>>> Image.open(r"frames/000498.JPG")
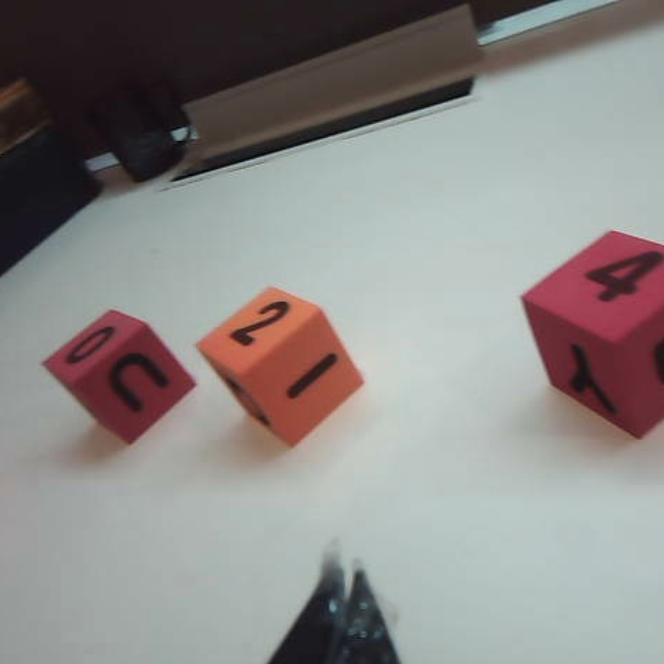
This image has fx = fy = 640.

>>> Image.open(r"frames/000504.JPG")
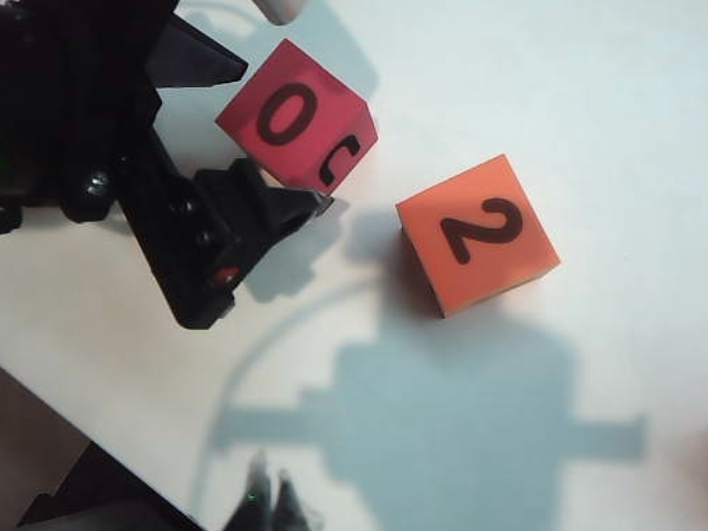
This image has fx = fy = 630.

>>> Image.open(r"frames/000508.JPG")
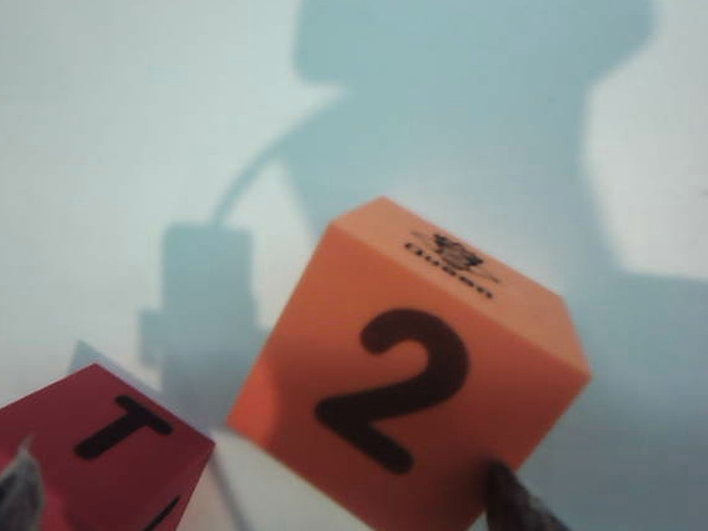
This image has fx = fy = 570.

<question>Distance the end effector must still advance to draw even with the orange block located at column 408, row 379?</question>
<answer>18 mm</answer>
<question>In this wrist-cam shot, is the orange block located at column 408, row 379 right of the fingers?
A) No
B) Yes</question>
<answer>B) Yes</answer>
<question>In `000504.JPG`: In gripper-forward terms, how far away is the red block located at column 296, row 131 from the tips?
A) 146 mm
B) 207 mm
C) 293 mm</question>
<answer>B) 207 mm</answer>
